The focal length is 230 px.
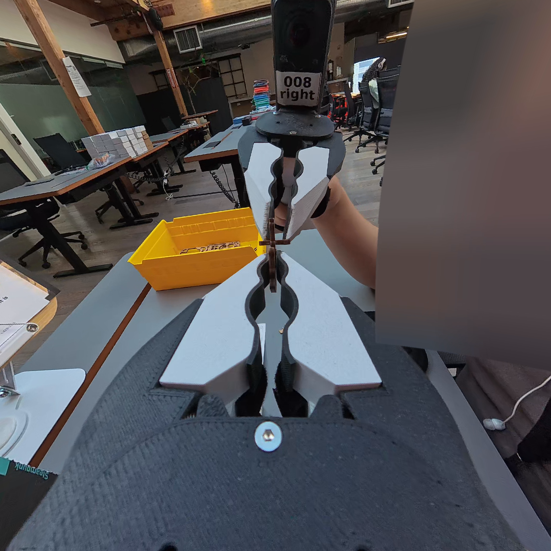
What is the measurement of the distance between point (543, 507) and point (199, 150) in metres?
2.055

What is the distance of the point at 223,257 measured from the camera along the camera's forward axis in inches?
19.87

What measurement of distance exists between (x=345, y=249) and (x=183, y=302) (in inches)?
15.03

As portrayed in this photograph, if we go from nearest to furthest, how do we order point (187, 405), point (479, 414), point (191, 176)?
1. point (187, 405)
2. point (479, 414)
3. point (191, 176)

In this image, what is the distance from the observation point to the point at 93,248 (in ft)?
8.813

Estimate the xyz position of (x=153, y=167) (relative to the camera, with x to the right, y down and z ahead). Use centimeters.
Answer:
(-195.0, -172.9, 370.0)

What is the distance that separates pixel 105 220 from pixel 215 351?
13.765 ft

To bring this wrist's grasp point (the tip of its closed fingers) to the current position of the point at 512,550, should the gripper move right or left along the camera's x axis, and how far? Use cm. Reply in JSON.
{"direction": "right", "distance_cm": 4.1}

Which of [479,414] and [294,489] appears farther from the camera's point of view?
[479,414]

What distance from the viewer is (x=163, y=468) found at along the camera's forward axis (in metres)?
0.046

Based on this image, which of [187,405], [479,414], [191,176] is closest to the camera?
[187,405]

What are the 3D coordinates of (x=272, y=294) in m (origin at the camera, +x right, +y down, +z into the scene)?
(-0.007, 0.041, 0.515)

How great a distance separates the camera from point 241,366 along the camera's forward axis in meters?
0.069

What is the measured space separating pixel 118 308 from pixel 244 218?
0.393 m

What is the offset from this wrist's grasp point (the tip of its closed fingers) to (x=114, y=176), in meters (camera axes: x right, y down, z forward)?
(-1.640, -0.993, 2.197)

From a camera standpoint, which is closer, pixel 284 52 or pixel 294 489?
pixel 294 489

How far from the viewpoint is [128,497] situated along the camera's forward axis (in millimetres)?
42

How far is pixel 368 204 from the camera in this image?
8.085 ft

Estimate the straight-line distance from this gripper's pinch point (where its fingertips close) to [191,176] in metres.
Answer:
5.177

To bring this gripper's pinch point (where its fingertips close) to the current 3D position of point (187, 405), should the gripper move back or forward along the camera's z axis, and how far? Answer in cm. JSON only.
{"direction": "back", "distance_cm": 9.3}

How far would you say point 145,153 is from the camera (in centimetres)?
286.1

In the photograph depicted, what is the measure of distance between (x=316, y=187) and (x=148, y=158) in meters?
3.628

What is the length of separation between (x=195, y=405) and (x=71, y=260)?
2.787m

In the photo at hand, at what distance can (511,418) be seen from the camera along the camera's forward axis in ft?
0.909

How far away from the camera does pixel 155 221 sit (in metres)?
3.043

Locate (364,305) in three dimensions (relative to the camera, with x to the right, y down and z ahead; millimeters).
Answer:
(170, 58, 445)
